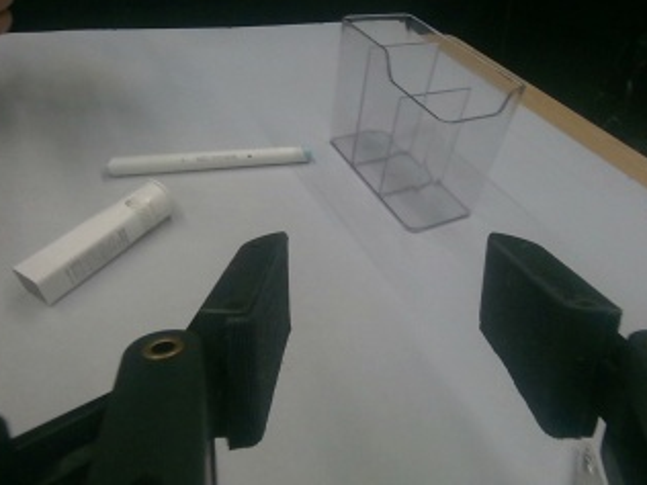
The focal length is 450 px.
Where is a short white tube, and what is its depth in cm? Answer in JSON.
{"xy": [93, 242], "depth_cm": 23.9}
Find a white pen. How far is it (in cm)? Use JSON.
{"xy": [205, 158], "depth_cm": 32.3}
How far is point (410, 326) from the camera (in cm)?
25.1
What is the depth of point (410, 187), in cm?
31.5
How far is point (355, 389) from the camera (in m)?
0.218
